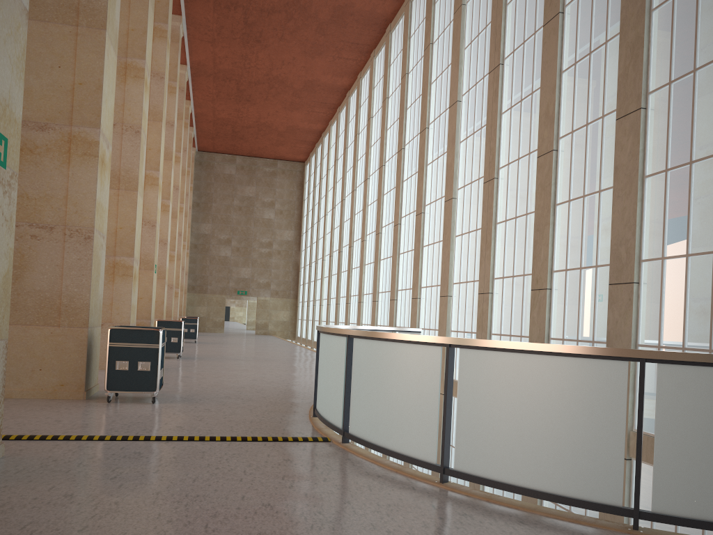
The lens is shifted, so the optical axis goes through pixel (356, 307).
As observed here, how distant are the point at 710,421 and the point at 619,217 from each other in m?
7.91

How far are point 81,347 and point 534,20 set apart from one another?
14.5 metres

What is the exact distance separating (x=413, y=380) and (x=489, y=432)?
1312 mm

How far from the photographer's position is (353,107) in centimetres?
4051

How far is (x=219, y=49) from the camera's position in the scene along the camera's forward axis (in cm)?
3605

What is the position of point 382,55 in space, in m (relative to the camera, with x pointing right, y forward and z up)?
(1.43, 33.63, 13.78)

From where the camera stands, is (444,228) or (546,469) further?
(444,228)

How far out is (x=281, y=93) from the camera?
42728 mm

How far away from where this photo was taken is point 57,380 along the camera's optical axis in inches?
494

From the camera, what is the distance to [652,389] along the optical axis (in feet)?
38.6

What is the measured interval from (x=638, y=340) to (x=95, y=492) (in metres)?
10.2

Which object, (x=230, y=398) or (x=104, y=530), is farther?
(x=230, y=398)

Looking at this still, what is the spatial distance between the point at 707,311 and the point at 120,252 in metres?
15.9

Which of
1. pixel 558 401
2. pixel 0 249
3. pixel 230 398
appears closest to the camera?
pixel 558 401

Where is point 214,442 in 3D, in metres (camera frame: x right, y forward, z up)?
(-2.11, 9.16, -1.99)

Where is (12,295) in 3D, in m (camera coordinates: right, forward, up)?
(-6.91, 12.40, 0.25)

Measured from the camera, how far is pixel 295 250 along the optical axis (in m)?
61.2

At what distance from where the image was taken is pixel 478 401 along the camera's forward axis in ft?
23.2

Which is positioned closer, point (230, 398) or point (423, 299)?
point (230, 398)

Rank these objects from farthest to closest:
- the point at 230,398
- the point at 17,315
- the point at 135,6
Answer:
the point at 135,6
the point at 230,398
the point at 17,315

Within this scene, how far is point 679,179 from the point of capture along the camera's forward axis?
11399mm

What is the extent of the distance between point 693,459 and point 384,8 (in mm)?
29508

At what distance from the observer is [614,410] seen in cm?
614
